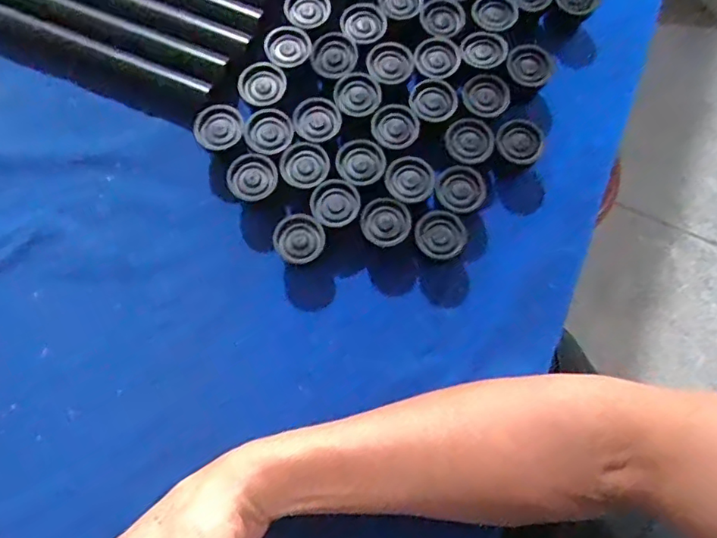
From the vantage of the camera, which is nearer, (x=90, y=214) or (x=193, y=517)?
(x=193, y=517)

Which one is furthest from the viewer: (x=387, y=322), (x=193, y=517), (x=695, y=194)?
(x=695, y=194)

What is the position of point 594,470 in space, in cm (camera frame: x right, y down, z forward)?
(13.4, 11.5, 31.3)

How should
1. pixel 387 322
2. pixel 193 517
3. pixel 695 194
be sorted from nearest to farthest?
pixel 193 517
pixel 387 322
pixel 695 194

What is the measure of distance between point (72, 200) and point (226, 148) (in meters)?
0.127

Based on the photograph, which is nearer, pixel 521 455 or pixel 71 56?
pixel 521 455

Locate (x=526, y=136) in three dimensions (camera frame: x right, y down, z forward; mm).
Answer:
(122, -97, 403)

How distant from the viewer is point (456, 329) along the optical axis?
403mm

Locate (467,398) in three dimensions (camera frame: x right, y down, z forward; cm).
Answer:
(6.7, 8.0, 34.1)

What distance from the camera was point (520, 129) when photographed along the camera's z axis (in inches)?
16.02

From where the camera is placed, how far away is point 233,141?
0.401m

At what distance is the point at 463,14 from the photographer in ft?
1.365

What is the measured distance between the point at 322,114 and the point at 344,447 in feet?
0.762

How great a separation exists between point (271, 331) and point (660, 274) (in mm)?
1028

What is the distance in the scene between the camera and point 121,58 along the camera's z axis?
1.397 ft

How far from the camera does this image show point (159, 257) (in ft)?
1.345

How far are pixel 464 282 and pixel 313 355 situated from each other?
0.399 feet

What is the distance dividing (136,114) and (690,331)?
3.642ft

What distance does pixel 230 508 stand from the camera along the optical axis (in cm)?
30.6

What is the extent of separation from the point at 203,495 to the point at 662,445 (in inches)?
9.80

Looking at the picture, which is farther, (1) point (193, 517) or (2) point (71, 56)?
(2) point (71, 56)

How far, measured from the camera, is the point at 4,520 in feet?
1.192

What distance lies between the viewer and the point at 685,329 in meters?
1.110
